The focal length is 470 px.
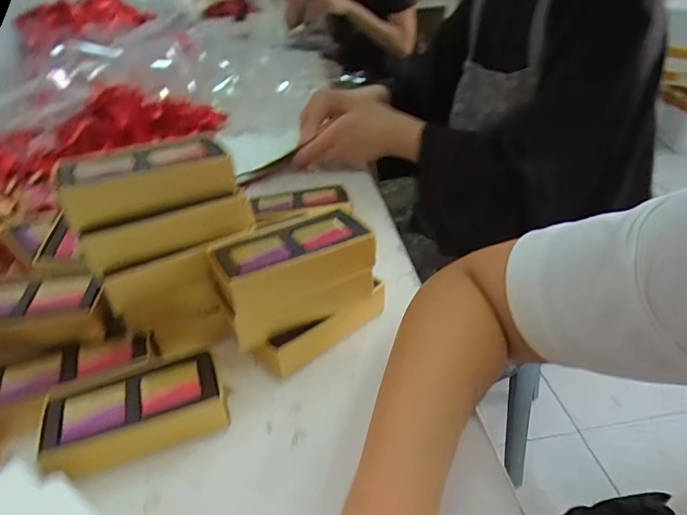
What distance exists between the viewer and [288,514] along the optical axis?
0.279 meters

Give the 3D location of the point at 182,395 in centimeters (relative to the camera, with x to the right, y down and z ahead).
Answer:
(-10.9, 9.3, 31.8)

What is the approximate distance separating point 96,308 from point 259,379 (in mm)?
133

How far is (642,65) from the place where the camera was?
21.76 inches

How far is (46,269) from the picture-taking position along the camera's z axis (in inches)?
15.39

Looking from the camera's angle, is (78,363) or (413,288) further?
(413,288)

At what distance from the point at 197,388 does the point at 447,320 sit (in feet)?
0.572

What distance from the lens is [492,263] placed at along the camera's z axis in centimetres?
31.1

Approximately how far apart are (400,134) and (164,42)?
55.9cm

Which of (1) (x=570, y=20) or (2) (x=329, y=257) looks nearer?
(2) (x=329, y=257)

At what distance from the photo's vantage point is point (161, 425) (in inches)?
12.17

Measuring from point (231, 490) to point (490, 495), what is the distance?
156mm

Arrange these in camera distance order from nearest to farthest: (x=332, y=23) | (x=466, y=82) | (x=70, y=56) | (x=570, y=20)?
(x=570, y=20), (x=466, y=82), (x=70, y=56), (x=332, y=23)

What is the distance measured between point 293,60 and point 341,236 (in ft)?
2.912

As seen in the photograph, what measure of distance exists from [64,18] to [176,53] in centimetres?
37.4

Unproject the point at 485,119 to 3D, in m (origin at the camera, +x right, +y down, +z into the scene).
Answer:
(0.218, -0.212, 0.723)

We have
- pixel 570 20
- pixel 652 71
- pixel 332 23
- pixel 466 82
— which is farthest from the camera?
pixel 332 23

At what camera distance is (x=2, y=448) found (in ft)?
1.055

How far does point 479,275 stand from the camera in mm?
308

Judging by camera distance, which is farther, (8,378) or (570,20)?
(570,20)

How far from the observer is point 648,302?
0.745 ft

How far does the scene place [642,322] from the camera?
231 mm

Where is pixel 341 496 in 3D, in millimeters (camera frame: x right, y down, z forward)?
(-1, 143, 282)
